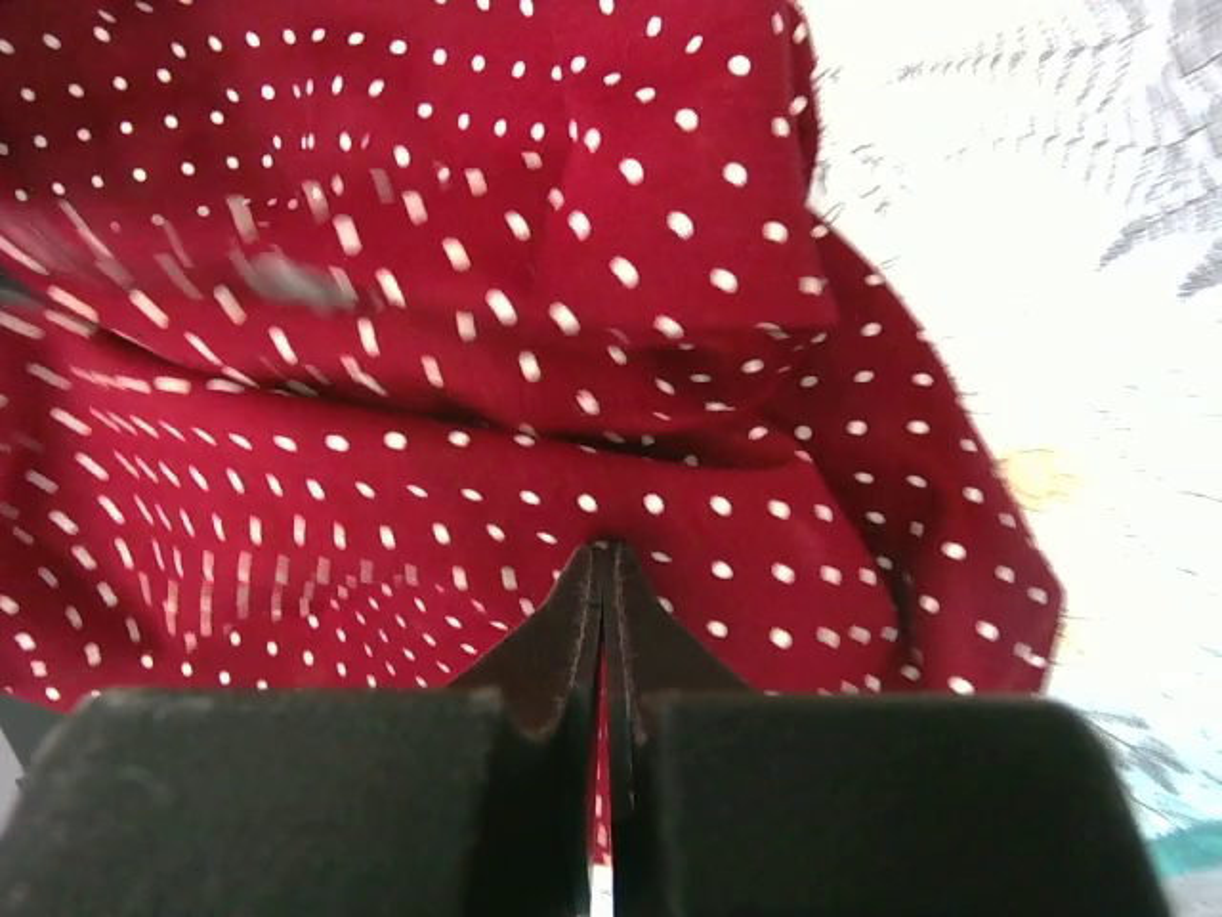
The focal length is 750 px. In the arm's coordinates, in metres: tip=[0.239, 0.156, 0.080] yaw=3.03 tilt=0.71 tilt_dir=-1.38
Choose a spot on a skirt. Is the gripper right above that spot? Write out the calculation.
Skirt: at (478, 287)
Where the gripper would land: (631, 530)
Error right in the image: about -0.038 m
Error up in the image: about 0.054 m
Image right, in the arm's axes = (cos(yaw), sin(yaw)) = (cos(3.03), sin(3.03)) = (-0.994, 0.111)
Image up, in the arm's axes = (-sin(yaw), cos(yaw)) = (-0.111, -0.994)
Move = error right * image right + error up * image up = -0.038 * (-0.994, 0.111) + 0.054 * (-0.111, -0.994) = (0.032, -0.058) m
Target = tip + move = (0.239, 0.156) + (0.032, -0.058) = (0.271, 0.098) m
Length of the move = sqrt(0.032^2 + (-0.058)^2) = 0.066 m
Lined up (within 0.02 m)? 0.066 >= 0.02, so no
